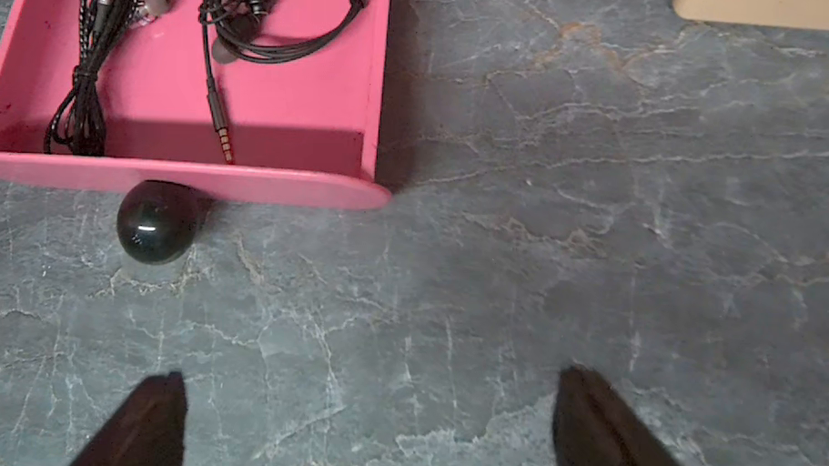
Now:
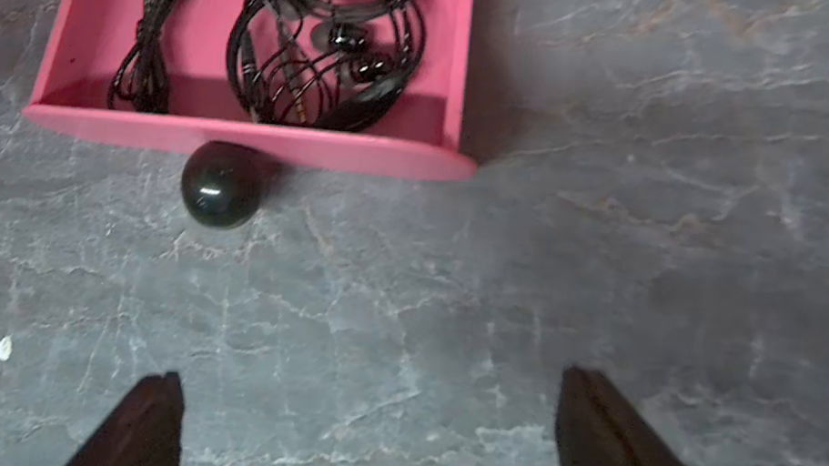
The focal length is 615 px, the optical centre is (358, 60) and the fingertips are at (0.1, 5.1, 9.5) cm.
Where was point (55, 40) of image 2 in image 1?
out of view
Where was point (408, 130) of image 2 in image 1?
[329, 164]
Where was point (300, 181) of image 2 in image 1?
[233, 215]
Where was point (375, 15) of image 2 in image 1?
[300, 57]
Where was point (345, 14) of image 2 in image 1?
[273, 55]
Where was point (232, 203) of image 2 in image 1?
[167, 238]
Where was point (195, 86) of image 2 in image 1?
[130, 129]
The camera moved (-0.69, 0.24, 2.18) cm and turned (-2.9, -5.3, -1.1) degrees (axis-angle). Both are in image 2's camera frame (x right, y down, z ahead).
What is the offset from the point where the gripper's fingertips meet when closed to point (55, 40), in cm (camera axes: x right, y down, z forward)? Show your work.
In image 1: out of view, so can't triangulate
Depth ≈ 25.7 cm
Right of the camera = (x − centre x) × depth / focal length = (55 − 358) × 25.7 / 615 = -12.7 cm
Down from the camera = (y − centre y) × depth / focal length = (40 − 60) × 25.7 / 615 = -0.8 cm
Offset = (right, down, depth) − fingertips = (-12.7, -0.8, 25.7) − (0.1, 5.1, 9.5) = (-12.8, -5.9, 16.2) cm
Would closing now pinch that exact spot? no
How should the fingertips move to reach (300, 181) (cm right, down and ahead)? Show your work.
In image 1: (233, 215)
Lens distortion: small, but non-square pixels can throw off triangulation
Depth ≈ 24.5 cm
Right of the camera ≈ -2.3 cm
Down from the camera ≈ 4.5 cm
Offset = (right, down, depth) − fingertips = (-2.3, 4.5, 24.5) − (0.1, 5.1, 9.5) = (-2.4, -0.6, 15.0) cm
Would closing now pinch that exact spot? no
